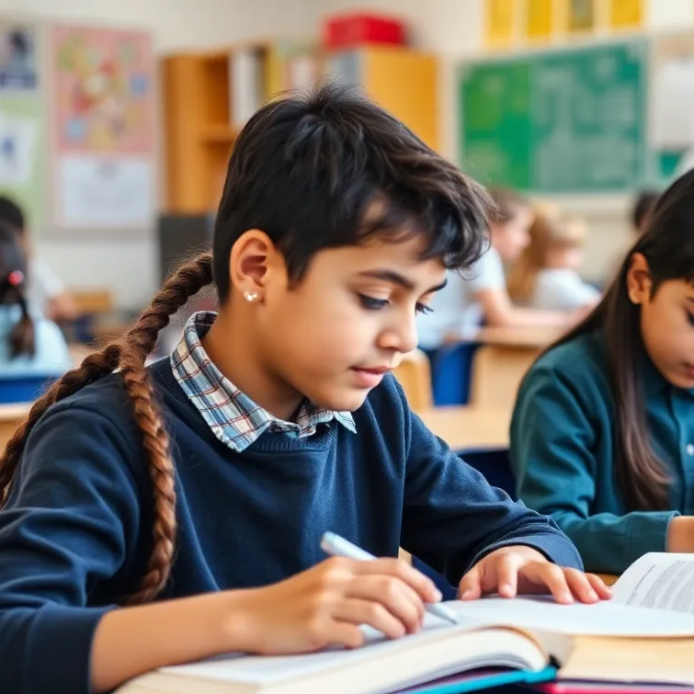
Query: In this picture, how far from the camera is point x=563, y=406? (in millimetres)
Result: 2225 mm.
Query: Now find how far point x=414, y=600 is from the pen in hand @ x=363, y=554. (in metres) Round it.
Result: 0.05 m.
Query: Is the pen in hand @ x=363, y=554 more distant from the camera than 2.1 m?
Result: Nope.
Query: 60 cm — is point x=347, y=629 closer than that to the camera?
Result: Nope.
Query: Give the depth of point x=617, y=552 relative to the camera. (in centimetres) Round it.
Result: 198 cm.
